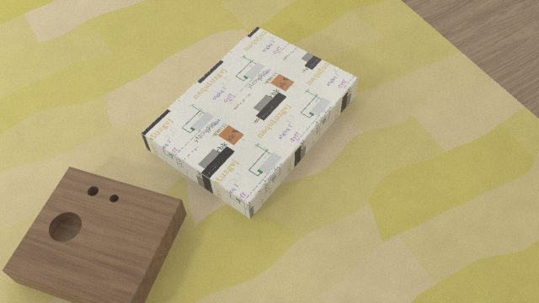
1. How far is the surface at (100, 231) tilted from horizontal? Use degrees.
0 degrees
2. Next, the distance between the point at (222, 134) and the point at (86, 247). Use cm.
12 centimeters
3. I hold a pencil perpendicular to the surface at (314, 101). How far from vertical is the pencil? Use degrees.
0 degrees
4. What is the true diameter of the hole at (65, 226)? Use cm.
2 centimeters
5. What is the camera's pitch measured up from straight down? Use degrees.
34 degrees
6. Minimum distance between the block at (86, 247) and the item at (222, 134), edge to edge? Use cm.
2 centimeters
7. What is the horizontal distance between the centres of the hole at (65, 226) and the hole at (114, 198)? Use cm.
3 centimeters
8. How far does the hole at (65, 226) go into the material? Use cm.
1 centimeter
